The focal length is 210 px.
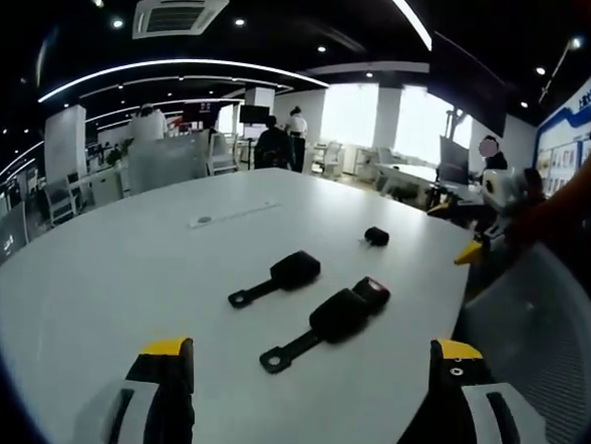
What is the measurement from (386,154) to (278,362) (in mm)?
2773

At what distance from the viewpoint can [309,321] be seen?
25.1cm

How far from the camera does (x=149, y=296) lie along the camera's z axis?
278 millimetres

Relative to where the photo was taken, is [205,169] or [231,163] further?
[231,163]

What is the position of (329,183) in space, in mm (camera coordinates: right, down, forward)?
(159, -183, 984)

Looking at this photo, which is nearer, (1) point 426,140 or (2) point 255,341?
(2) point 255,341

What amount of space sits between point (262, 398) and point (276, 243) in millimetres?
320

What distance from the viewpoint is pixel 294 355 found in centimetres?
21.6

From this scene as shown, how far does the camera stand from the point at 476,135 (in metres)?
2.58

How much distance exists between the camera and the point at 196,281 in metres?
0.33

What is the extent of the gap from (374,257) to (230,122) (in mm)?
6296

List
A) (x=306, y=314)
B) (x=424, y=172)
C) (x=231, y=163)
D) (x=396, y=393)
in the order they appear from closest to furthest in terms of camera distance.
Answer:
(x=396, y=393)
(x=306, y=314)
(x=424, y=172)
(x=231, y=163)

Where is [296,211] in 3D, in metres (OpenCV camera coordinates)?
(0.003, -0.031, 0.628)

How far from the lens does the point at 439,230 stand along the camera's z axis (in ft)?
1.87

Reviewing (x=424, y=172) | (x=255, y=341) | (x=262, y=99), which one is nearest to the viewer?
(x=255, y=341)

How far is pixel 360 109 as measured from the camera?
424.7 centimetres

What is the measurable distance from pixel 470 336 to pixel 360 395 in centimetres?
19.2

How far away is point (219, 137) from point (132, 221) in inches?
97.50

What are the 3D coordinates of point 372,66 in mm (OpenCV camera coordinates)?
(1567, -3381, 3453)

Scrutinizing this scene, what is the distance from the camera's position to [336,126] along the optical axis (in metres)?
4.77

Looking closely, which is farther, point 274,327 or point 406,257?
point 406,257

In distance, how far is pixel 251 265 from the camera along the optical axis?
378mm

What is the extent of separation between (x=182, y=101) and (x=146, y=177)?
6.24m
